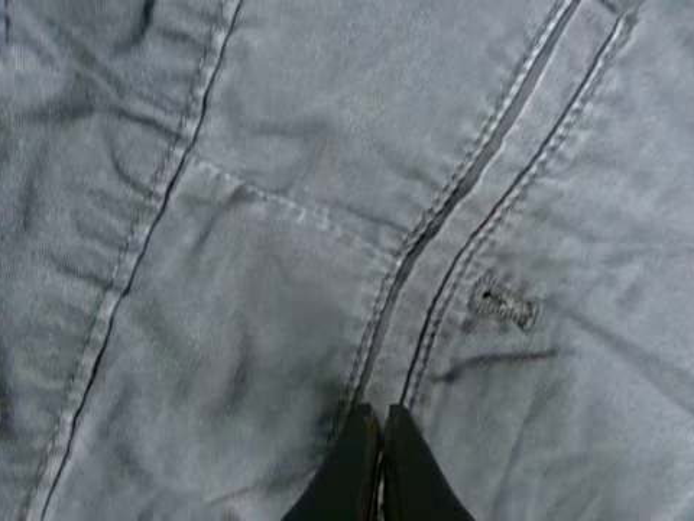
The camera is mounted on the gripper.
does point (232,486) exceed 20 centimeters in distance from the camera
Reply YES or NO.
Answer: NO
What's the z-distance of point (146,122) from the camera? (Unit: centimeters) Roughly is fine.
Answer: That's 11 centimeters.
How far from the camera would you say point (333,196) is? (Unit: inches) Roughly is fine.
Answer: 5 inches.
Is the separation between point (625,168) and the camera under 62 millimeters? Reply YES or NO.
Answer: NO
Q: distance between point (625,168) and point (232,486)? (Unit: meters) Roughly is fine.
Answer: The distance is about 0.14 meters.
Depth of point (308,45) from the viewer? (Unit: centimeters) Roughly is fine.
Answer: Close to 12 centimeters.
